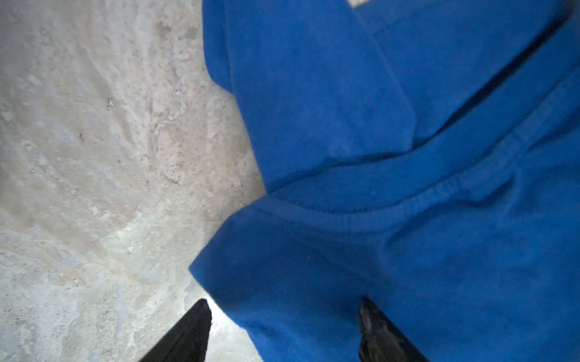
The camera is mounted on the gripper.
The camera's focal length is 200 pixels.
I'd like to know the distance between pixel (x=117, y=43) and pixel (x=296, y=63). Measure in cm.
=> about 8.4 cm
Work out how far pixel (x=503, y=315) is from pixel (x=447, y=26). Measure in cm.
=> about 12.6 cm
Is it the case that pixel (x=205, y=313) lies farther from the camera than pixel (x=152, y=260)?
=> nope
